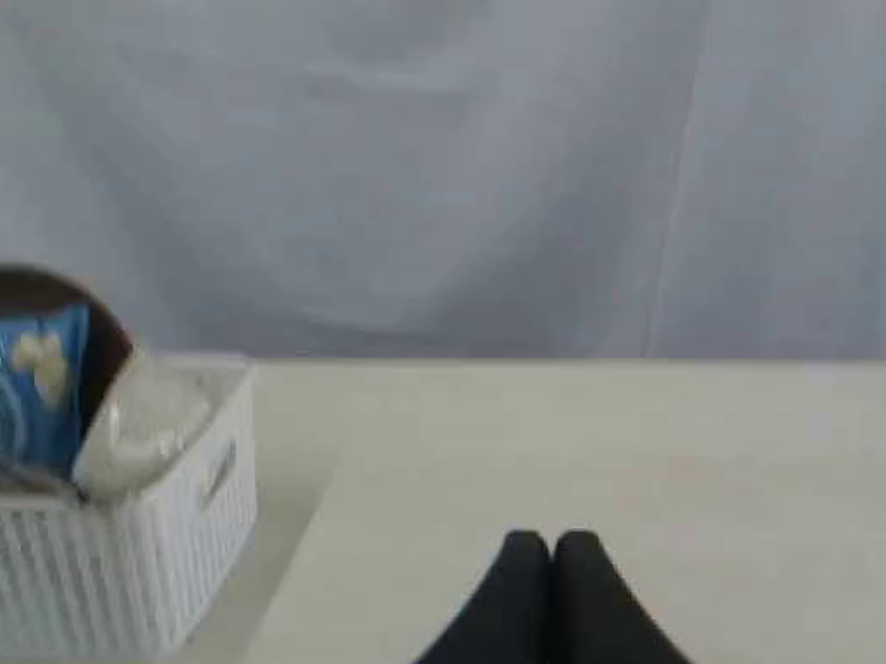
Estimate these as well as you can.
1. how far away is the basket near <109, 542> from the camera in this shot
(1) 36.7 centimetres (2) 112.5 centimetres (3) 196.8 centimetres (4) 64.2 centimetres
1
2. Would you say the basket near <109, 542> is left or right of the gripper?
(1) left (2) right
1
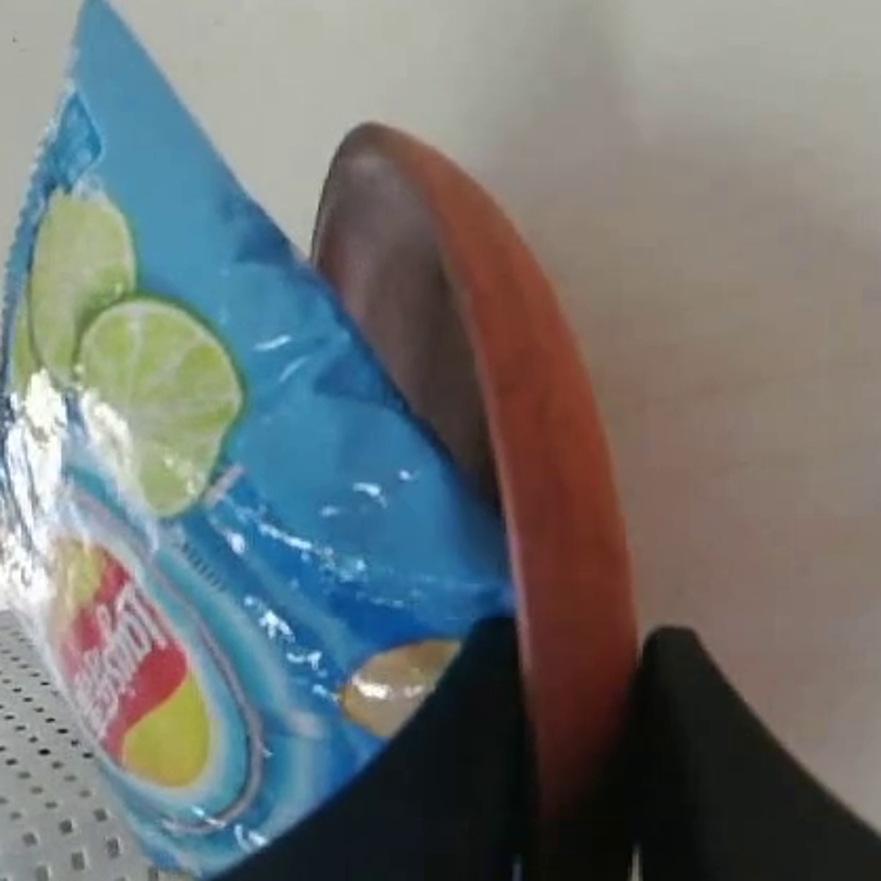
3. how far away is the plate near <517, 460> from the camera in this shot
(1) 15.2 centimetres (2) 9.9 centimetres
2
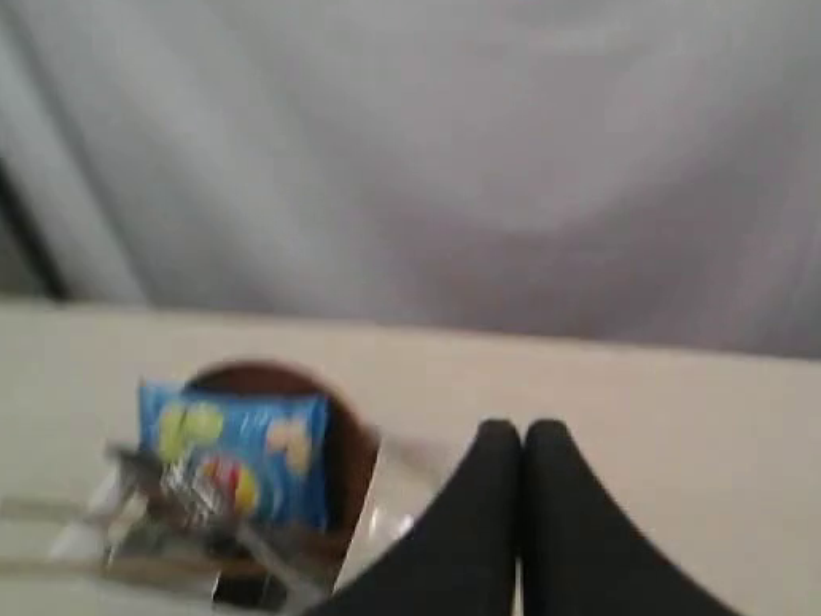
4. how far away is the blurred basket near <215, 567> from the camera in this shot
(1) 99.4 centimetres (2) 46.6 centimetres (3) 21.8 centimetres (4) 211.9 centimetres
2
